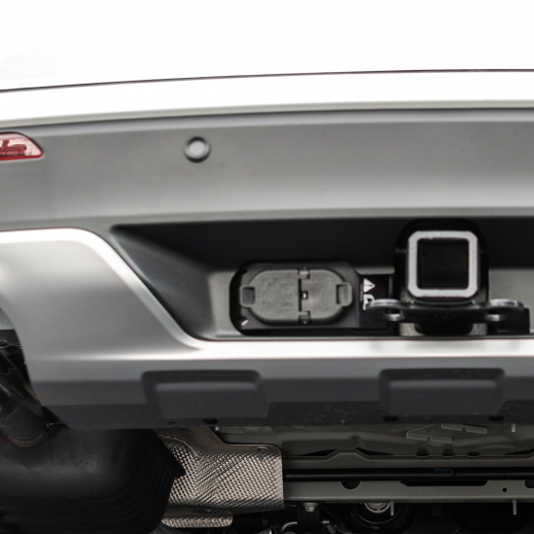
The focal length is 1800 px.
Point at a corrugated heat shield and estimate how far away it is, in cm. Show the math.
Pixel: (220, 479)
Edge pixels: (174, 480), (282, 483)
Span in pixels = √((282 − 174)² + (483 − 480)²) = 108 px
Physical span ≈ 16.2 cm
Depth = focal length × physical span ÷ span in pixels = 1800 × 16.2 ÷ 108 = 270.0 cm
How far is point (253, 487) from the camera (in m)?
2.689
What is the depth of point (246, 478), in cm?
268.4
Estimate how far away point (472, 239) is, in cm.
224.8
